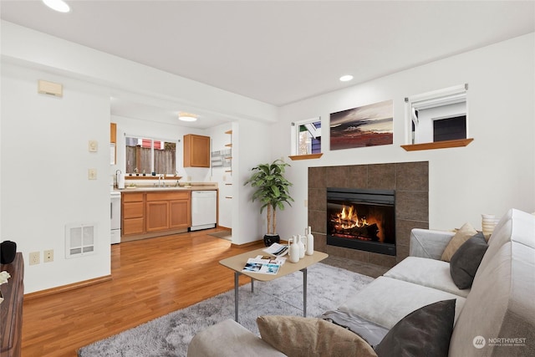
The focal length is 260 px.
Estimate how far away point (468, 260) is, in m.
1.745
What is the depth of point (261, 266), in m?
2.087
